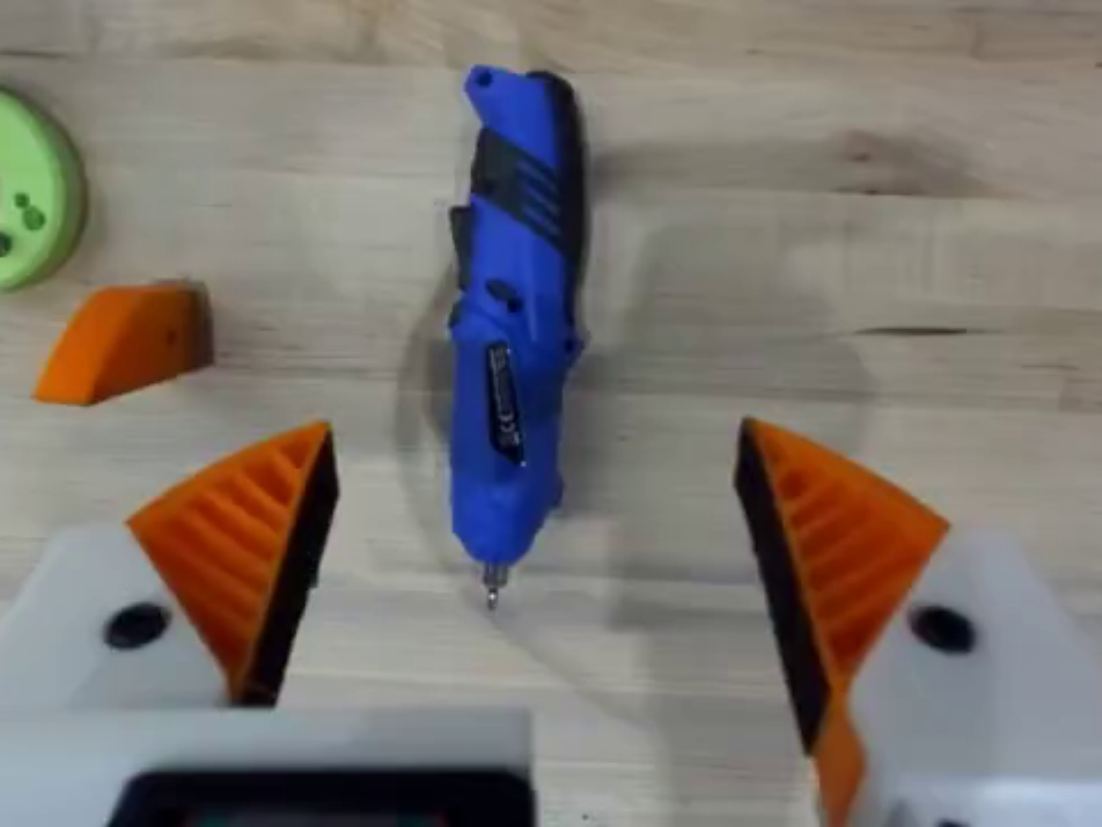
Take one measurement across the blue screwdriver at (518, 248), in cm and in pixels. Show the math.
Actual span ≈ 20.0 cm
Edge pixels: (511, 569), (522, 75)
Span in pixels = √((522 - 511)² + (569 - 75)²) = 494 px
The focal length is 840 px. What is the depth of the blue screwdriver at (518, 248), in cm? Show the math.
Distance from the camera = focal length × actual span / span in pixels = 840 × 20.0 / 494 = 34.0 cm
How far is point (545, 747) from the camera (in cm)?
41.1
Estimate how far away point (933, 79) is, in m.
0.353
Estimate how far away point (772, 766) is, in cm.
40.8
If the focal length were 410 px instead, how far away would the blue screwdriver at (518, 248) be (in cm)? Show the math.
Distance from the camera = focal length × actual span / span in pixels = 410 × 20.0 / 494 = 16.6 cm
